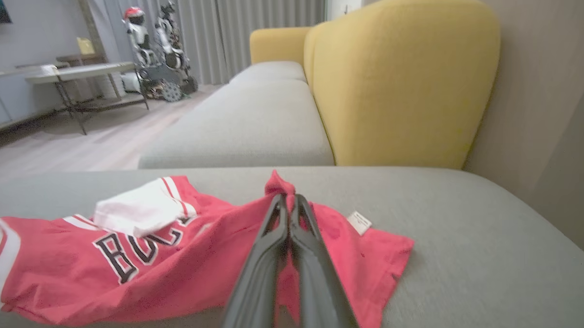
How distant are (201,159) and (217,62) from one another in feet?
10.87

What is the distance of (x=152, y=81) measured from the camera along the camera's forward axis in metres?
2.78

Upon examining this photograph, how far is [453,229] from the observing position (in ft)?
1.00

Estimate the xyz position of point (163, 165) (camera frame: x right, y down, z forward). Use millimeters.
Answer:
(-343, 5, 630)

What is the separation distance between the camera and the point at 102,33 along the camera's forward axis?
3024mm

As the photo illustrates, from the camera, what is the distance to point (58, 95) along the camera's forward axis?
2117 millimetres

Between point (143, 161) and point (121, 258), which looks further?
point (143, 161)

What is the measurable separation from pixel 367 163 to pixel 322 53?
25.12 inches

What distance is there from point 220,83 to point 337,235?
3743 millimetres

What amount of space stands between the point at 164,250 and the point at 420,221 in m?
0.32

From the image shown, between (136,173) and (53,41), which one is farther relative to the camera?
(53,41)

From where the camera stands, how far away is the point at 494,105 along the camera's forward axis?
1.704ft

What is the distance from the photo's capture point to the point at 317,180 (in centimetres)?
42.6

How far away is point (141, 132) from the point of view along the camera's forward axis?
1794mm

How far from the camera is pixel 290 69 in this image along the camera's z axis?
77.66 inches

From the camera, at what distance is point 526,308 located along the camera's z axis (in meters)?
0.21

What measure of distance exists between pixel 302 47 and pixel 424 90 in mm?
2331

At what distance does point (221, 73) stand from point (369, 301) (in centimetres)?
381.2

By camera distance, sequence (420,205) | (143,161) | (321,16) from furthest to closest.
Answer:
(321,16) → (143,161) → (420,205)

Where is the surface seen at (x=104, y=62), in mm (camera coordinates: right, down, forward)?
(-2104, -1139, 2641)

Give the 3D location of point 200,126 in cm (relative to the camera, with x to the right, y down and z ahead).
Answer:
(-28.5, -11.5, 74.2)

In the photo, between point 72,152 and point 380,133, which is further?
point 72,152

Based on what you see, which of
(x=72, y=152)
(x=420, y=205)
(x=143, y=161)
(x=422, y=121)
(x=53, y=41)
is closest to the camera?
(x=420, y=205)
